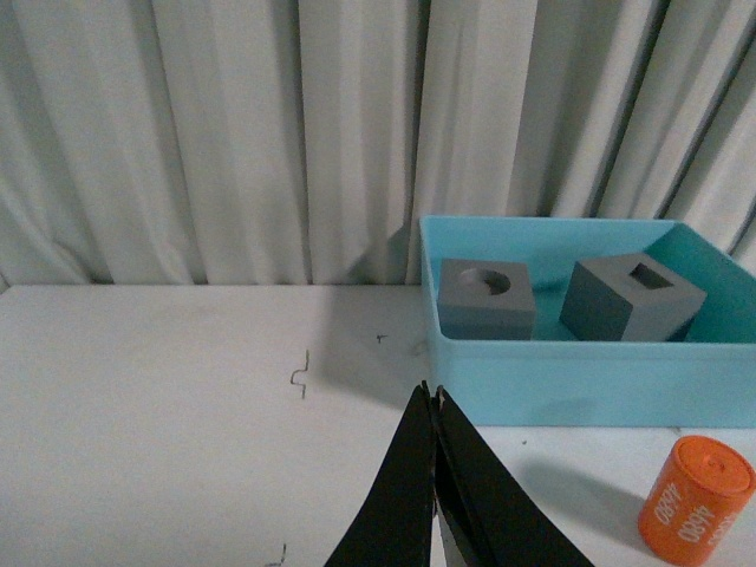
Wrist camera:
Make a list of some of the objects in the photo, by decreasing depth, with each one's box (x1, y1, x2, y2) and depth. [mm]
gray block with hole: [560, 253, 706, 341], 442 mm
gray block with hole: [437, 259, 536, 340], 427 mm
orange cylinder: [638, 436, 756, 567], 279 mm

